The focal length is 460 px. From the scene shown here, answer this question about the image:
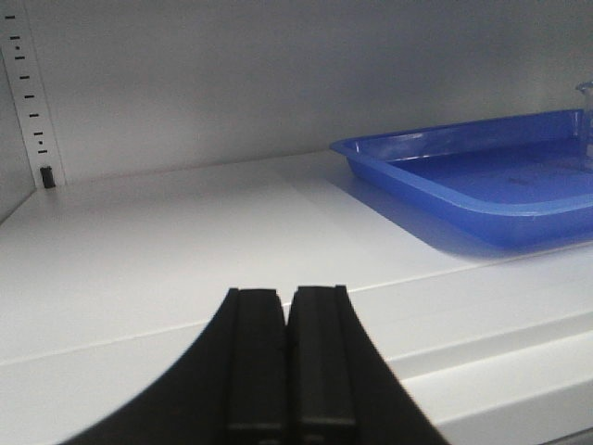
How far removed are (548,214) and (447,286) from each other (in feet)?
0.21

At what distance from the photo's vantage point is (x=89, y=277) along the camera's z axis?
0.28 metres

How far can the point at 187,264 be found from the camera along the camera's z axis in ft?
0.93

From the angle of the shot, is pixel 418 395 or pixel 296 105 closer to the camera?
pixel 418 395

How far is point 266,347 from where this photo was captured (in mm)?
90

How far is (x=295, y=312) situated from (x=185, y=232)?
25.0 cm

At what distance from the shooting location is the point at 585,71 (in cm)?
66.7

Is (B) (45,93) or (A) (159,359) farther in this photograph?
(B) (45,93)

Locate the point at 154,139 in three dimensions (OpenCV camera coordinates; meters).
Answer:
(-0.154, -0.073, 0.536)

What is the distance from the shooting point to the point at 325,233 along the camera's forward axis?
31.2 centimetres

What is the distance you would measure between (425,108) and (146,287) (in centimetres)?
48.0

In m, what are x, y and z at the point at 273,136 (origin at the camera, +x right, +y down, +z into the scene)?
(-0.015, -0.082, 0.572)

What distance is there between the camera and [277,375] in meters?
0.08

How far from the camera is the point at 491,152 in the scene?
49.2 centimetres

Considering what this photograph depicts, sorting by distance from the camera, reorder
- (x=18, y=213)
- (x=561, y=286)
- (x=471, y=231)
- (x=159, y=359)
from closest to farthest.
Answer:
(x=159, y=359)
(x=561, y=286)
(x=471, y=231)
(x=18, y=213)

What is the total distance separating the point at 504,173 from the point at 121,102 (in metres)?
0.40

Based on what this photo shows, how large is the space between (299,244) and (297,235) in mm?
15

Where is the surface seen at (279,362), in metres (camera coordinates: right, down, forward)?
(-0.001, 0.030, 0.084)

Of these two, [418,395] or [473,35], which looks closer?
[418,395]

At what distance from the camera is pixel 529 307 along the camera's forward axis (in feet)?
0.68

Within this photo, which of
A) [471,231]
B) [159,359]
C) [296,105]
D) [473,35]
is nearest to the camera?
[159,359]

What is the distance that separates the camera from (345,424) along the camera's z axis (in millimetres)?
69

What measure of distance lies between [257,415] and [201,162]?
502mm
